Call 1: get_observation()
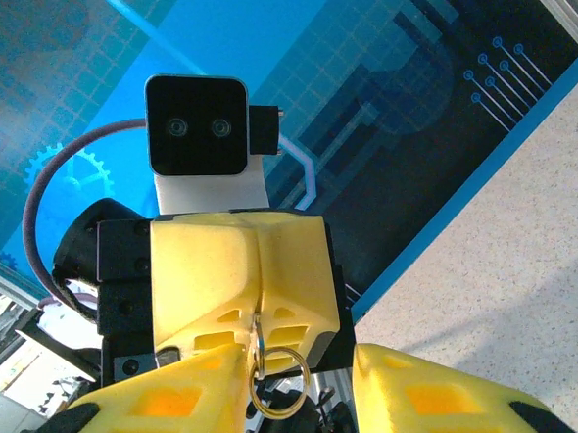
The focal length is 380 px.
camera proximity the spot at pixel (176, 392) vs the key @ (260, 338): The spot at pixel (176, 392).
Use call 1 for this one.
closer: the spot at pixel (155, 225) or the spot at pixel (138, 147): The spot at pixel (155, 225).
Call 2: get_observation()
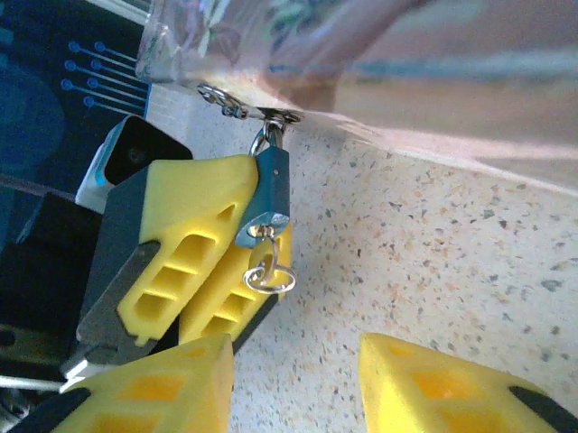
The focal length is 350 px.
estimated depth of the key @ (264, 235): 10.4 centimeters.
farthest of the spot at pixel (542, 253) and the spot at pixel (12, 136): The spot at pixel (12, 136).
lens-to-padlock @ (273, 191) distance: 10.0 centimeters.
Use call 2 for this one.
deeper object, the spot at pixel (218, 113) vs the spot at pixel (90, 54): The spot at pixel (90, 54).
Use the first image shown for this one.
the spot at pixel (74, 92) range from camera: 66.6 centimeters.
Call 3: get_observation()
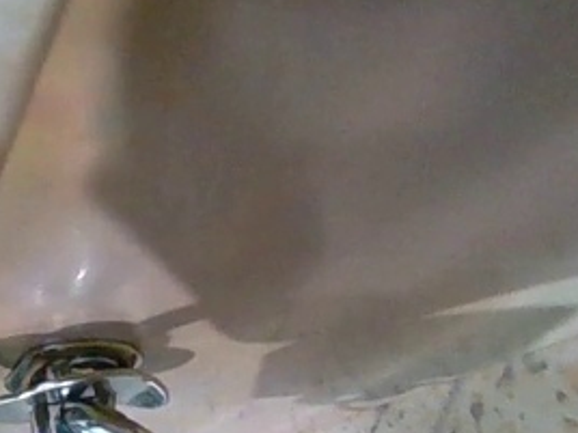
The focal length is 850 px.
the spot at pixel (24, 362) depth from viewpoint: 9.4 centimeters.
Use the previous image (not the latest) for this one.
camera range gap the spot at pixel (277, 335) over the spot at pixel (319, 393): 3.4 centimeters.
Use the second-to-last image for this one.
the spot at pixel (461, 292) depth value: 11.4 centimeters.
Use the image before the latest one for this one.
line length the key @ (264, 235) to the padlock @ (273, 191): 1.3 centimeters.
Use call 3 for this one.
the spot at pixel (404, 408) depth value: 12.9 centimeters.
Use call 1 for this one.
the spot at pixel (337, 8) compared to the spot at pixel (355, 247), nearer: The spot at pixel (337, 8).
